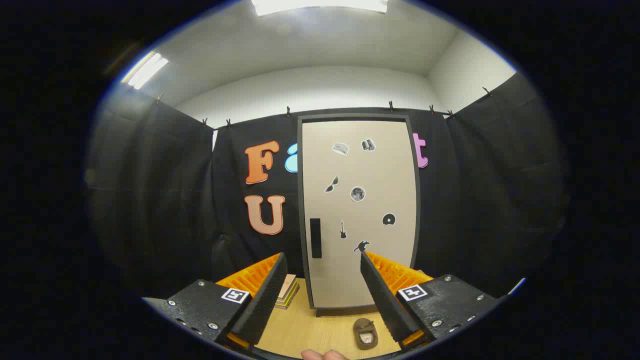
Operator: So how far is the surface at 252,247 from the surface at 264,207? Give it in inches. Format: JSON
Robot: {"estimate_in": 14.5}
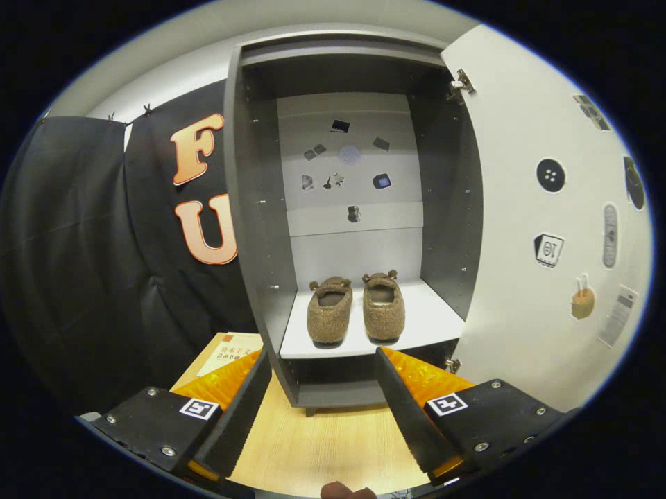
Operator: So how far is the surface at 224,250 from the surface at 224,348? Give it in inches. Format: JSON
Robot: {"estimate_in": 15.1}
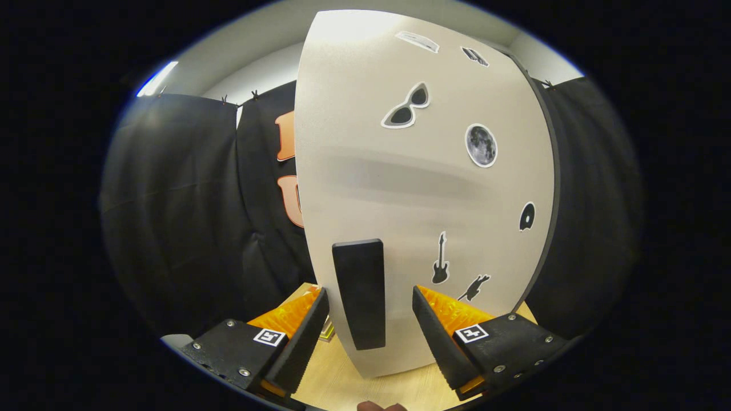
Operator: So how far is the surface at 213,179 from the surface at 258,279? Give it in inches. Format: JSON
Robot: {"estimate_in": 26.0}
